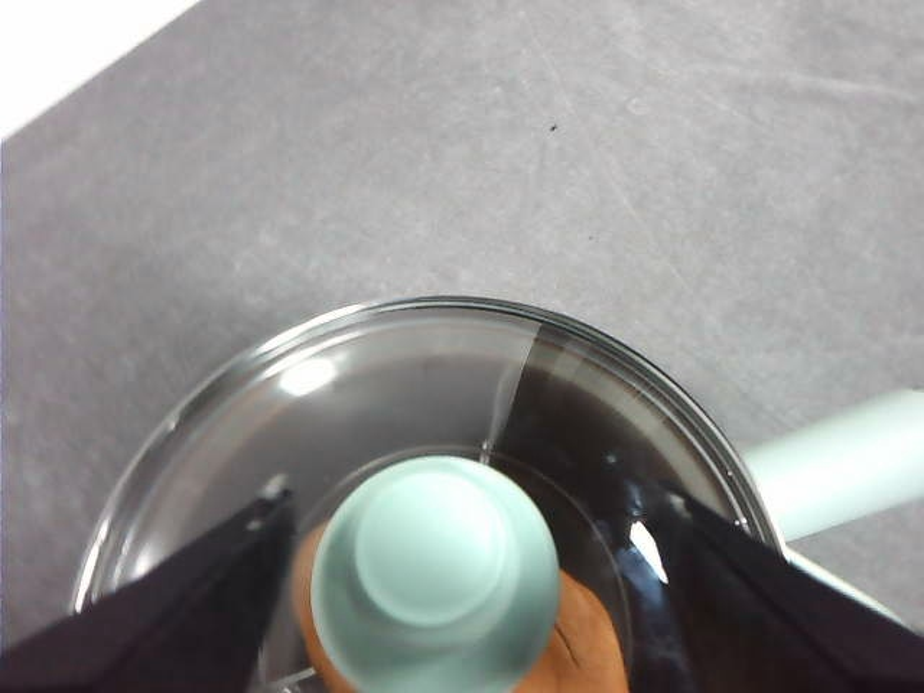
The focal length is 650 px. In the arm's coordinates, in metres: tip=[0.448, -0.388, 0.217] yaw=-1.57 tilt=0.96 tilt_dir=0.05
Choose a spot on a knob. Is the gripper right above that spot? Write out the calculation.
Knob: at (432, 571)
Going straight down, the gripper lands at: (478, 504)
Offset right in the image ≈ -0.007 m
Offset up in the image ≈ -0.015 m
Image right, in the arm's axes = (cos(yaw), sin(yaw)) = (cos(-1.57), sin(-1.57)) = (0.001, -1.000)
Image up, in the arm's axes = (-sin(yaw), cos(yaw)) = (1.000, 0.001)
Move = offset right × image right + offset up × image up = -0.007 × (0.001, -1.000) + (-0.015) × (1.000, 0.001) = (-0.015, 0.007) m
Target = tip + move = (0.448, -0.388) + (-0.015, 0.007) = (0.433, -0.381) m
Distance to move = √((-0.015)² + 0.007²) = 0.017 m
Lined up (within 0.02 m)? 0.017 < 0.02, so yes
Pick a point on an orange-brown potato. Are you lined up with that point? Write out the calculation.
Orange-brown potato: at (582, 646)
Going straight down, the gripper lands at: (478, 504)
Offset right in the image ≈ 0.020 m
Offset up in the image ≈ -0.017 m
Image right, in the arm's axes = (cos(yaw), sin(yaw)) = (cos(-1.57), sin(-1.57)) = (0.001, -1.000)
Image up, in the arm's axes = (-sin(yaw), cos(yaw)) = (1.000, 0.001)
Move = offset right × image right + offset up × image up = 0.020 × (0.001, -1.000) + (-0.017) × (1.000, 0.001) = (-0.017, -0.020) m
Target = tip + move = (0.448, -0.388) + (-0.017, -0.020) = (0.431, -0.408) m
Distance to move = √((-0.017)² + (-0.020)²) = 0.026 m
Lined up (within 0.02 m)? 0.026 ≥ 0.02, so no
